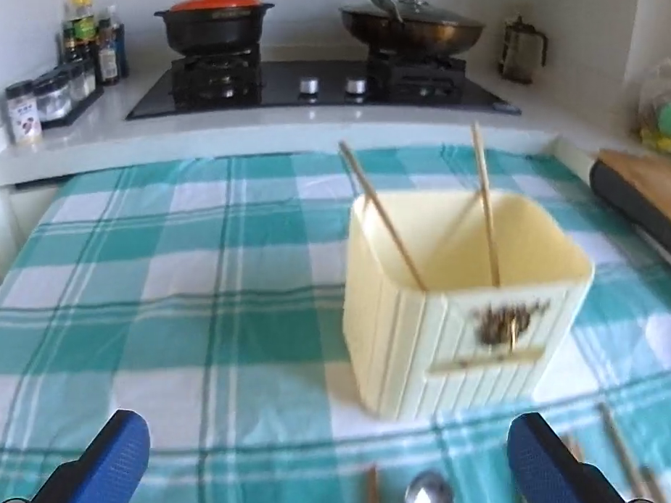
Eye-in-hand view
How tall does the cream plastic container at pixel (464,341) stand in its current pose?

12.2 centimeters

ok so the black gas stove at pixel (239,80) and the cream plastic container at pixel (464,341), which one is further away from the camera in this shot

the black gas stove

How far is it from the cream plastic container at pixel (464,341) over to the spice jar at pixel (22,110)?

77.7 centimeters

